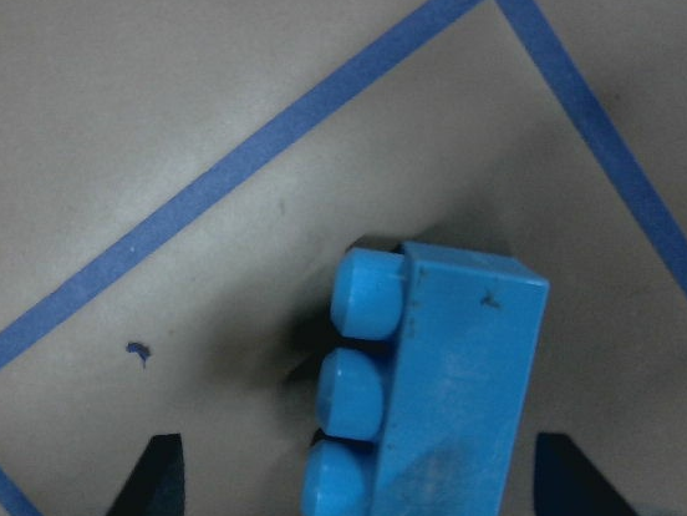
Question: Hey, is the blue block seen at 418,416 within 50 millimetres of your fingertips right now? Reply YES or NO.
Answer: YES

